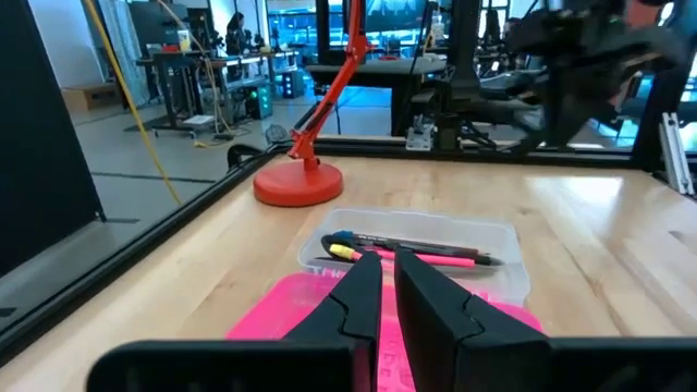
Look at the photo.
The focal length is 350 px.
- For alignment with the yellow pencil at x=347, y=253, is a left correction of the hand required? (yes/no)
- Yes
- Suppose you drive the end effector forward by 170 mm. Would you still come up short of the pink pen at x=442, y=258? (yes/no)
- Yes
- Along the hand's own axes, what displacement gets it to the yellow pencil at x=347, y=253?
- 15 mm to the left, then 127 mm down, then 239 mm forward
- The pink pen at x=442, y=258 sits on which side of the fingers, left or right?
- Right
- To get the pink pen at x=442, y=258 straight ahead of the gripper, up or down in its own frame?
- Down
